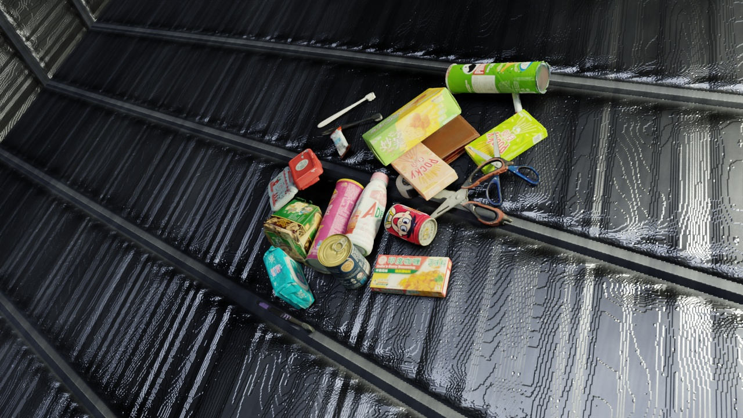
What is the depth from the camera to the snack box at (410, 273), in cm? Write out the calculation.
Opposite edges: (373, 271), (449, 277)
Real size across the view ≈ 15.3 cm
Apparent size = √((449 - 373)² + (277 - 271)²) = 76 px
Focal length ≈ 530 px
Distance = focal length · real size / apparent size = 530 · 15.3 / 76 = 106.7 cm
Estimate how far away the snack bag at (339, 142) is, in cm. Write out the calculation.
Opposite edges: (334, 130), (345, 155)
Real size across the view ≈ 7.1 cm
Apparent size = √((345 - 334)² + (155 - 130)²) = 27 px
Distance = focal length · real size / apparent size = 530 · 7.1 / 27 = 139.4 cm
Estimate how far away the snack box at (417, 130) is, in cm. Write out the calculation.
Opposite edges: (372, 152), (453, 95)
Real size across the view ≈ 22.9 cm
Apparent size = √((453 - 372)² + (152 - 95)²) = 99 px
Distance = focal length · real size / apparent size = 530 · 22.9 / 99 = 122.6 cm
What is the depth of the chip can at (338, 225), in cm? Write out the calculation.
Opposite edges: (352, 179), (316, 270)
Real size across the view ≈ 22.0 cm
Apparent size = √((352 - 316)² + (270 - 179)²) = 98 px
Distance = focal length · real size / apparent size = 530 · 22.0 / 98 = 119.0 cm
